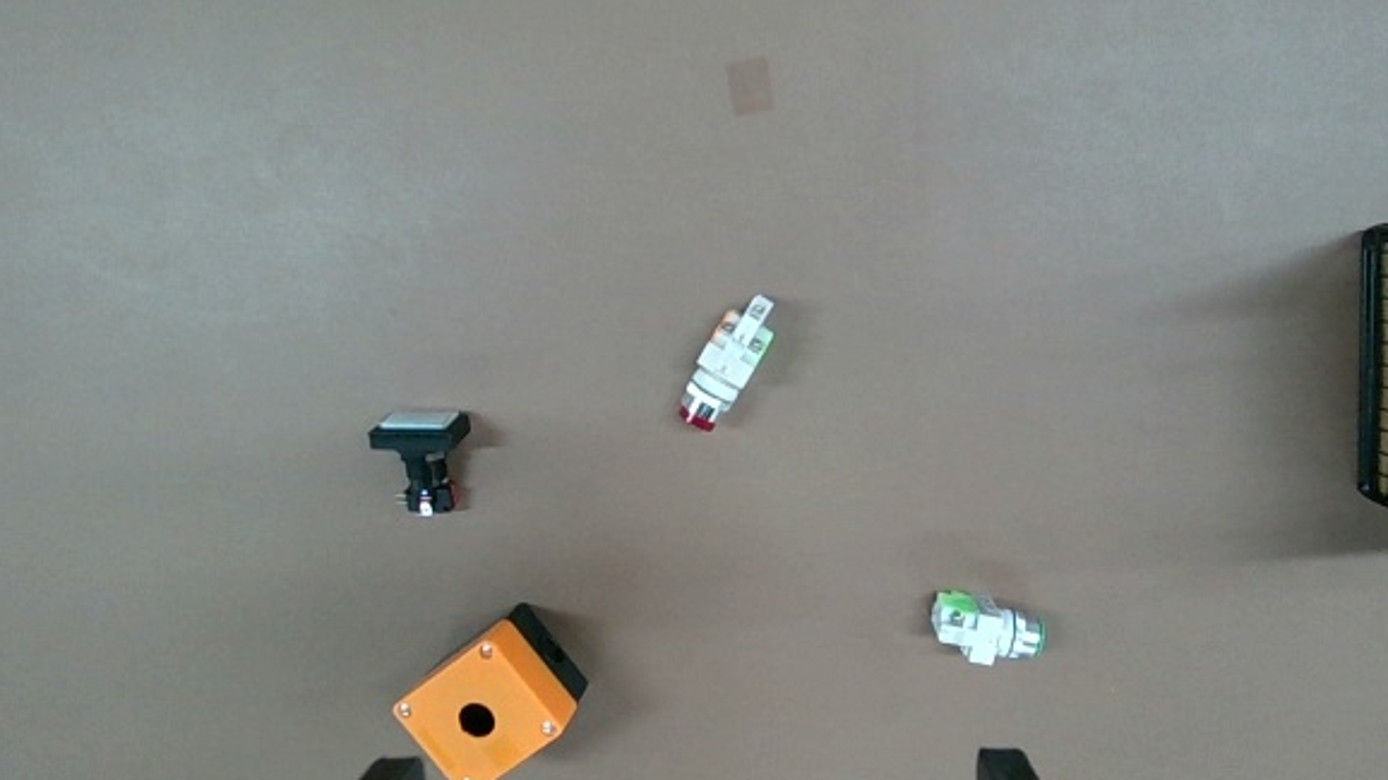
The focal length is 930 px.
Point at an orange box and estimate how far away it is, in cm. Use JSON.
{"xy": [505, 694], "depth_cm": 53.3}
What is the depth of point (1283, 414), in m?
0.543
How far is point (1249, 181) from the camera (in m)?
0.522
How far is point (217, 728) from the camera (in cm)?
61.9
